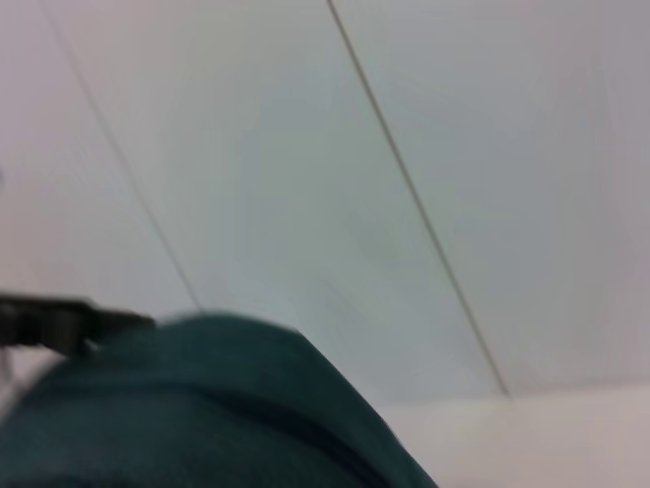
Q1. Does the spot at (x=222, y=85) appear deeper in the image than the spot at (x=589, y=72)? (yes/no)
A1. Yes.

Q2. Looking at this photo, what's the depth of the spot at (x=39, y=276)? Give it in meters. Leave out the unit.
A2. 0.926

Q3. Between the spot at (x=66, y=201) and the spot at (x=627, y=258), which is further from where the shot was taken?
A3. spot at (x=66, y=201)

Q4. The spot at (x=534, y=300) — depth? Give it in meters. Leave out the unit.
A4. 0.481

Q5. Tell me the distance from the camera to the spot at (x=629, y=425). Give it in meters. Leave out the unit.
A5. 0.433

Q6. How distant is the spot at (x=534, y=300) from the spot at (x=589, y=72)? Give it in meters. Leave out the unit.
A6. 0.174

